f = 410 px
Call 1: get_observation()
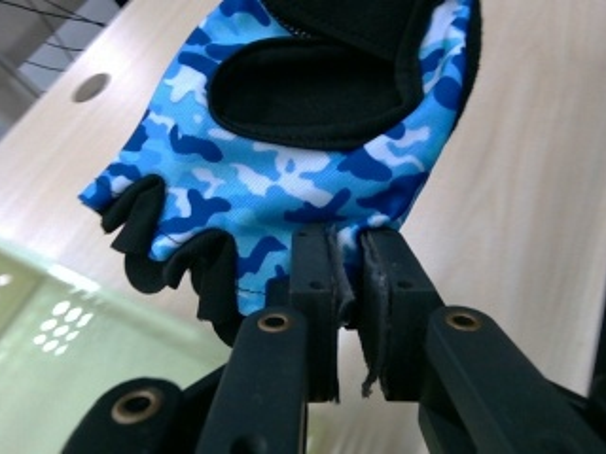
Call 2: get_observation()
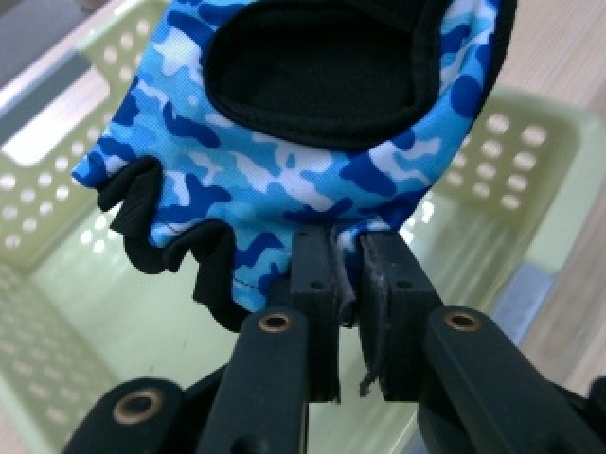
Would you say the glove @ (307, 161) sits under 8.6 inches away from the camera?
Yes.
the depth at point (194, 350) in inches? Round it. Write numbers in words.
Nine inches.
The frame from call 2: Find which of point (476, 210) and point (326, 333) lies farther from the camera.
Point (476, 210).
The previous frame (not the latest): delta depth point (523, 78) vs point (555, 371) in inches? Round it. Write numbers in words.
Four inches.
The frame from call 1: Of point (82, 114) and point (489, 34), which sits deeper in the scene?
Point (82, 114).
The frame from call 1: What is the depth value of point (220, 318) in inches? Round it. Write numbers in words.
Four inches.
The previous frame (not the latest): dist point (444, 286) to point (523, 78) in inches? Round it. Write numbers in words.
Six inches.
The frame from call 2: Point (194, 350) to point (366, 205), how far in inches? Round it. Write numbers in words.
Seven inches.
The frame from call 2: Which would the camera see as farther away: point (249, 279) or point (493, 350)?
Point (249, 279).
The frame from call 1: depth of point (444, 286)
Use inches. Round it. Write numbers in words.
Nine inches.
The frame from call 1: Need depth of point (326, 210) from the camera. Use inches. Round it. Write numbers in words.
Four inches.
